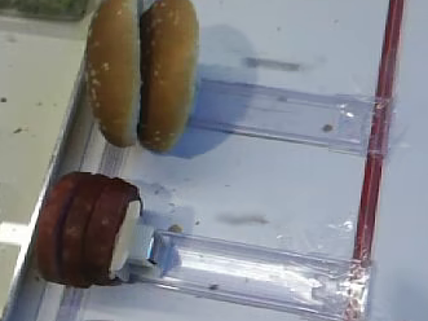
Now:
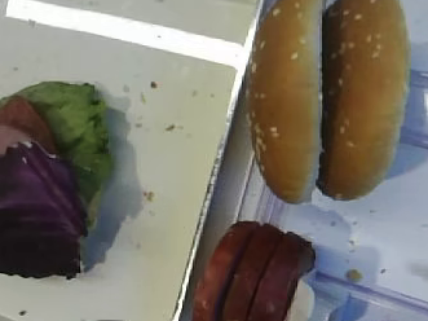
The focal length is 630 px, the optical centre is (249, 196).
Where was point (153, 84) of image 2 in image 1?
[3, 99]
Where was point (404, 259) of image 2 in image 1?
[213, 212]
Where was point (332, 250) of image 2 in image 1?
[157, 212]
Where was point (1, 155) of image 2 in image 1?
out of view
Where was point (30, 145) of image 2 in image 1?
out of view
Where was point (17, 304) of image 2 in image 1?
out of view
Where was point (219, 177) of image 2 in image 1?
[60, 162]
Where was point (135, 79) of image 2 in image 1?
out of view
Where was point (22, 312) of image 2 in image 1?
out of view
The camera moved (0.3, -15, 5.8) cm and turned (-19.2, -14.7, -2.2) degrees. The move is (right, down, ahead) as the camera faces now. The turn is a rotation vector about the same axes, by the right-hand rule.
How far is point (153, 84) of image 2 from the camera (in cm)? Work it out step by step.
In image 1: (3, 99)
Lens distortion: small
Corrected for the turn = (3, 99) rotated by (19.2, 14.7, 2.2) degrees = (168, -131)
Parallax in y = -131 - 84 = -215 px
Pixels from centre = -131 - 196 = -327 px
Depth = (focal length · move down - pixels from centre · move ahead) / parallax = (630 · (-15) - (-327) · 5.8) / (-215) = (-9450 - (-1896.6)) / (-215) = -7553.4 / (-215) = 35.1 cm
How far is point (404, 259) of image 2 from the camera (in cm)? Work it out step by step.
In image 1: (213, 212)
Lens distortion: small
Corrected for the turn = (213, 212) rotated by (19.2, 14.7, 2.2) degrees = (384, -7)
Parallax in y = -7 - 259 = -266 px
Pixels from centre = -7 - 196 = -203 px
Depth = (focal length · move down - pixels from centre · move ahead) / parallax = (630 · (-15) - (-203) · 5.8) / (-266) = (-9450 - (-1177.4)) / (-266) = -8272.6 / (-266) = 31.1 cm
